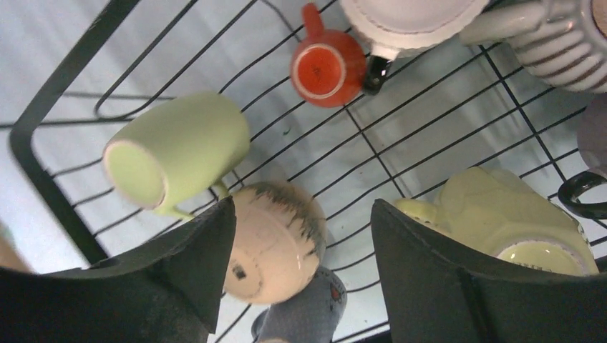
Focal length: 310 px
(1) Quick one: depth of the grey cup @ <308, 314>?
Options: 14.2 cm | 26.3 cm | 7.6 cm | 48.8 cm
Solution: 26.3 cm
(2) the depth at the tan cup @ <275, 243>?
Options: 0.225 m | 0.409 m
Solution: 0.225 m
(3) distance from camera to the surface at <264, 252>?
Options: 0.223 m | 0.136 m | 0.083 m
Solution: 0.223 m
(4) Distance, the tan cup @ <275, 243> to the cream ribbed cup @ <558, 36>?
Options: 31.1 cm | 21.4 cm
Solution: 21.4 cm
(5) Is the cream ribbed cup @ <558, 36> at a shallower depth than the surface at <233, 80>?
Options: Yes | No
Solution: Yes
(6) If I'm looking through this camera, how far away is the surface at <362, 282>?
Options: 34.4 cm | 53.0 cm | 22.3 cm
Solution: 34.4 cm
